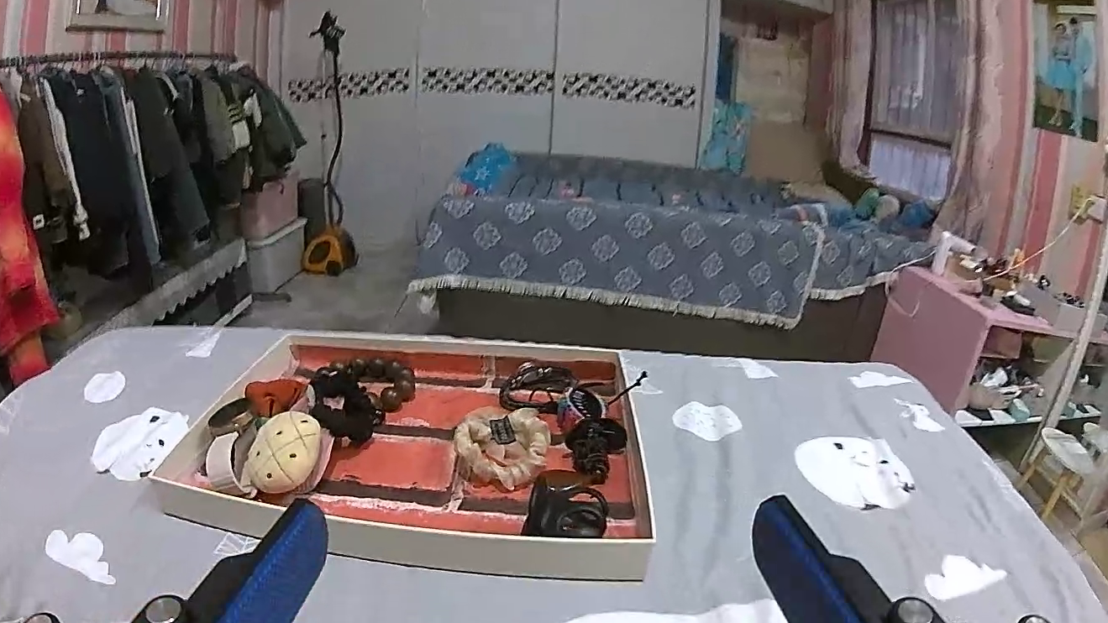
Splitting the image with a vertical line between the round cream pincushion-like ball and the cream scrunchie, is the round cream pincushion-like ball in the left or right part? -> left
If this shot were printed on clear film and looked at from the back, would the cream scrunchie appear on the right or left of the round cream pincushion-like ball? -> left
